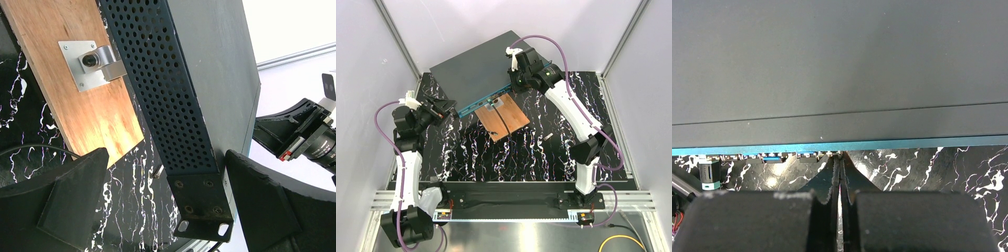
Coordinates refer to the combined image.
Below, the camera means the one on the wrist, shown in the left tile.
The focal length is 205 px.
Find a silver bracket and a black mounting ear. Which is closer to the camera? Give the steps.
Silver bracket: pixel (89, 63), depth ≈ 40.6 cm
Black mounting ear: pixel (203, 202), depth ≈ 15.2 cm
Comparison: 15.2 < 40.6
Answer: black mounting ear
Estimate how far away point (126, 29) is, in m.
0.12
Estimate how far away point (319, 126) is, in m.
0.30
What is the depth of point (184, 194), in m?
0.16
